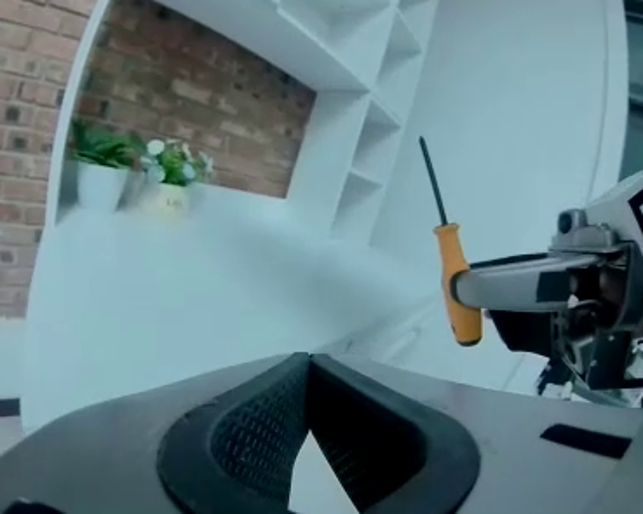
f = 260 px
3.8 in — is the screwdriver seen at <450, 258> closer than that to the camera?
no
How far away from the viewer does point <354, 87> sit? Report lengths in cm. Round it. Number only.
73
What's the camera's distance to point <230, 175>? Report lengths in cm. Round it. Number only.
83
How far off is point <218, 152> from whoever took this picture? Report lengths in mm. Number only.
762
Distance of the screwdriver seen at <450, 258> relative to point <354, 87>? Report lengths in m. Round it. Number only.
0.77
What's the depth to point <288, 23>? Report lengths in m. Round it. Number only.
0.44
